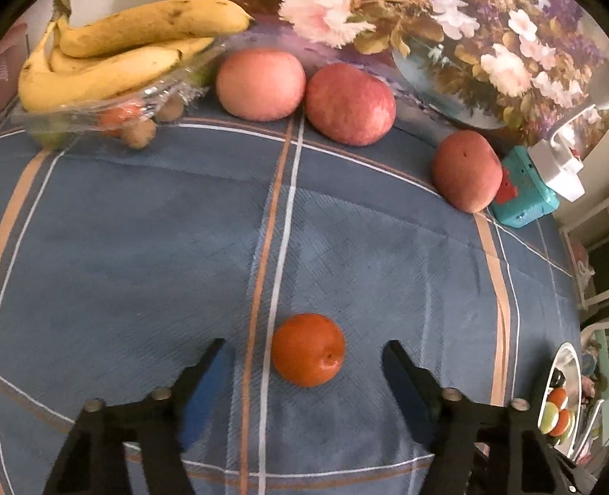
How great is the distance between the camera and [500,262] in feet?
0.703

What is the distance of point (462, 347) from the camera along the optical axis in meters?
0.158

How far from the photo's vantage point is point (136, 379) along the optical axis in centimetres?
9.7

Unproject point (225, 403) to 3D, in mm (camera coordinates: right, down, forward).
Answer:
(-40, 77, 107)

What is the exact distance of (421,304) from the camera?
0.162 m

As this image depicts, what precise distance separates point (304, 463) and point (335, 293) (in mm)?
101

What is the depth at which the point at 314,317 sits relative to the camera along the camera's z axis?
0.118 m

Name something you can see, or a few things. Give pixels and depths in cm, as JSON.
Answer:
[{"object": "orange mandarin", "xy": [308, 349], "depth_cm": 10.7}, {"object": "blue checked tablecloth", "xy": [133, 251], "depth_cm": 12.4}]

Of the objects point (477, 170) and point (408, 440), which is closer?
point (408, 440)

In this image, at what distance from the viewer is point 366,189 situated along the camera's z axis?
191 mm

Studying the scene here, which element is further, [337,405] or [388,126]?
[388,126]

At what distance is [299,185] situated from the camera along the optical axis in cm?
17.2

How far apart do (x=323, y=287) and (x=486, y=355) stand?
0.159 m

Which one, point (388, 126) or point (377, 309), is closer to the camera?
point (377, 309)

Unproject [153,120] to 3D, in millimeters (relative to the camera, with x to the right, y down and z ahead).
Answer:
(-115, -101, 156)

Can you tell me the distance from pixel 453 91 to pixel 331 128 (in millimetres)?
160

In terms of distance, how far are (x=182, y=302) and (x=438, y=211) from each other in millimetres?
215

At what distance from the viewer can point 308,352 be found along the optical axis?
106mm
